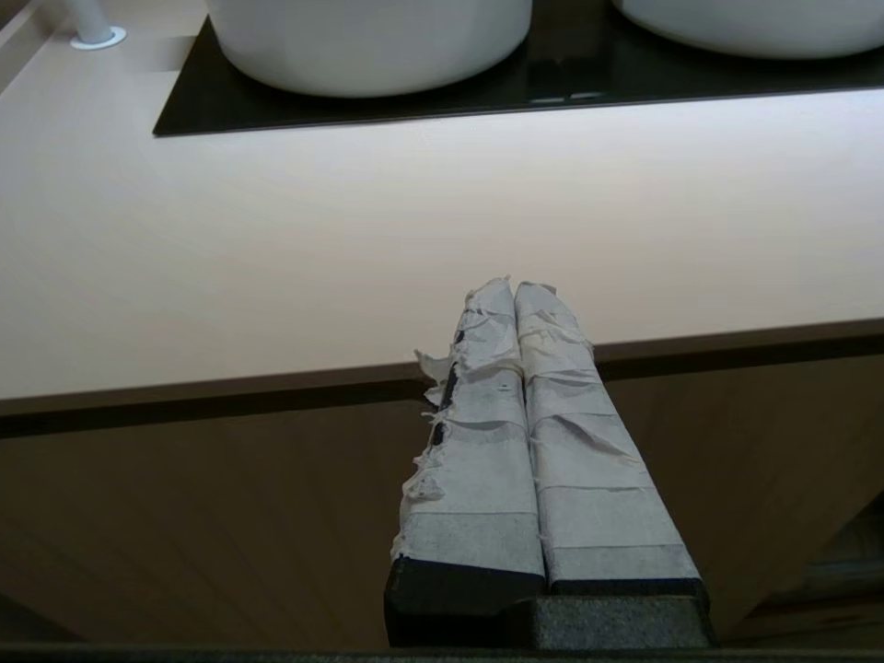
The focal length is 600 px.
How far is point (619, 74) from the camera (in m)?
0.549
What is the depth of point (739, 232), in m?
0.397
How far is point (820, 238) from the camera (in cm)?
39.2
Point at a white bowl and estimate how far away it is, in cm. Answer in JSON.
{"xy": [317, 47], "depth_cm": 47.5}
